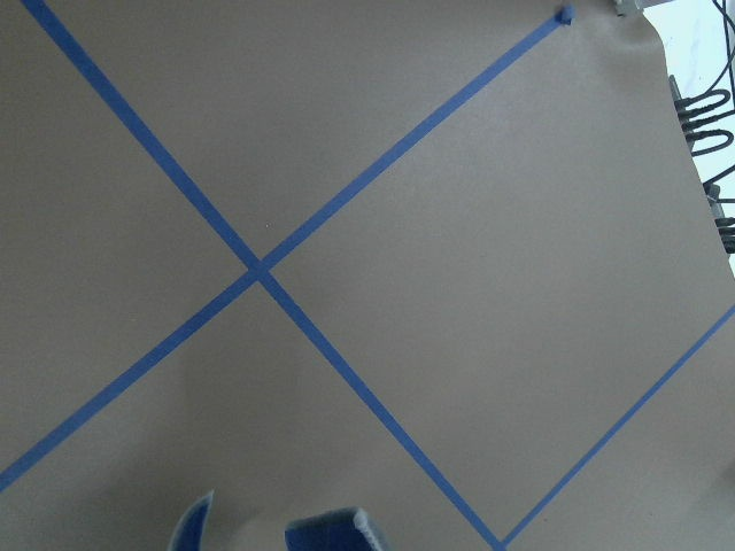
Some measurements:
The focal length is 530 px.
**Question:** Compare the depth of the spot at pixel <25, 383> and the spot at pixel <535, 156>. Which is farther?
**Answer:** the spot at pixel <535, 156>

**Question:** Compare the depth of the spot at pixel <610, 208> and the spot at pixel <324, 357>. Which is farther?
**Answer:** the spot at pixel <610, 208>

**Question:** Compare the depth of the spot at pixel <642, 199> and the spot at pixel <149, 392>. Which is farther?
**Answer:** the spot at pixel <642, 199>

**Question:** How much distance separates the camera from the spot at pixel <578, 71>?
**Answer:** 0.460 meters

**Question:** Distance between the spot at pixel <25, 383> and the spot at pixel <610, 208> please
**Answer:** 0.500 meters

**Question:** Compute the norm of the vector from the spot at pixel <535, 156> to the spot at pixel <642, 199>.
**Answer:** 0.140 meters

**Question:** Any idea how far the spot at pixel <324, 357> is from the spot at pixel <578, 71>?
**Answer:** 0.325 meters

